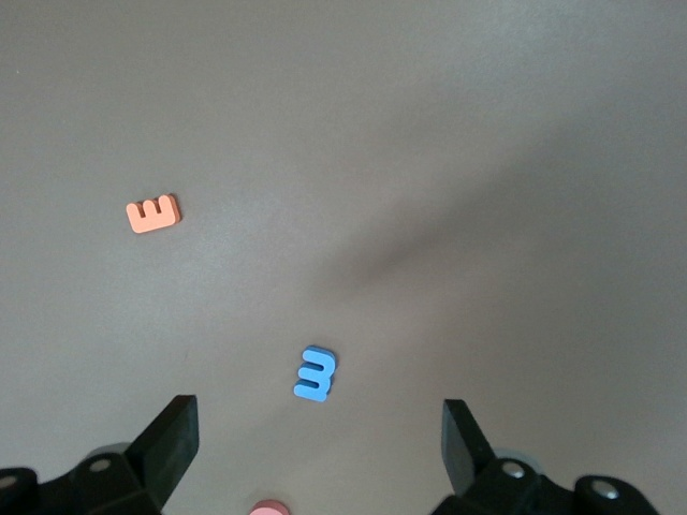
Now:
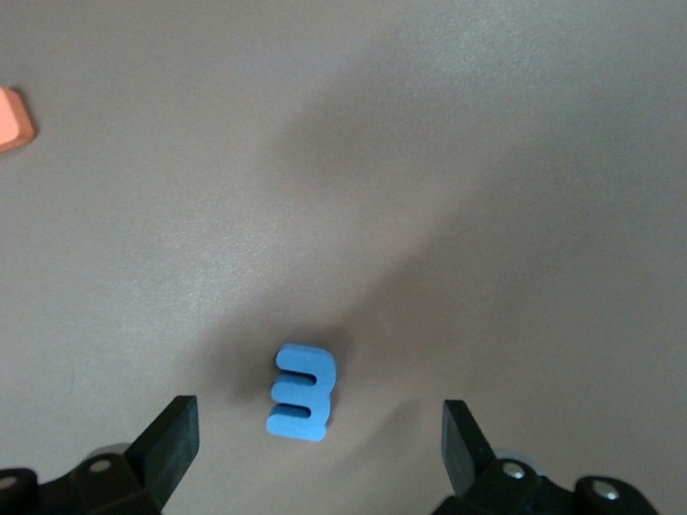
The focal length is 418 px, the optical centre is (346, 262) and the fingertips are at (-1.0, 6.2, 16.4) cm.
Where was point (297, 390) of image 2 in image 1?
[313, 372]
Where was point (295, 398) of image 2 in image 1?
[311, 377]
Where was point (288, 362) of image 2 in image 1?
[308, 357]
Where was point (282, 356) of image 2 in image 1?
[305, 353]
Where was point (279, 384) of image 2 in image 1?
[303, 368]
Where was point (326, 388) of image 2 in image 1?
[328, 373]
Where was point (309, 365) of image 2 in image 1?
[320, 360]
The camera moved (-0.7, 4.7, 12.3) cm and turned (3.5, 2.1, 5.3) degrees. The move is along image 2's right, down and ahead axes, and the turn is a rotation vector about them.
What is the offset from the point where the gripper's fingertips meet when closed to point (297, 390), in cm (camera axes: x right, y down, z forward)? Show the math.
In image 1: (313, 372)
Lens distortion: small, but the shift is too small to rely on once the turn is undone
Depth ~ 16.5 cm
Right of the camera = (x - centre x) * depth / focal length = (297 - 346) * 16.5 / 418 = -1.9 cm
Down from the camera = (y - centre y) * depth / focal length = (390 - 262) * 16.5 / 418 = 5.1 cm
Offset = (right, down, depth) - fingertips = (-1.9, 5.1, 16.5) - (-1.0, 6.2, 16.4) = (-0.9, -1.1, 0.1) cm
Between the fingers? maybe
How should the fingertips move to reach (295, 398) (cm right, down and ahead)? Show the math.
In image 1: (311, 377)
Lens distortion: small
With the camera's turn undone = (311, 377) rotated by (-3.5, -2.1, -5.3) degrees = (307, 409)
Parallax in x = 307 - 295 = 12 px
Pixels from centre = 307 - 346 = -39 px
Depth = (focal length * move right - pixels from centre * move ahead) / parallax = (418 * (-0.7) - (-39) * 12.3) / 12 = (-292.6 - (-479.7)) / 12 = 187.1 / 12 = 15.6 cm
Right of the camera = (x - centre x) * depth / focal length = (295 - 346) * 15.6 / 418 = -1.9 cm
Down from the camera = (y - centre y) * depth / focal length = (398 - 262) * 15.6 / 418 = 5.1 cm
Offset = (right, down, depth) - fingertips = (-1.9, 5.1, 15.6) - (-1.0, 6.2, 16.4) = (-0.9, -1.1, -0.8) cm
Between the fingers? maybe
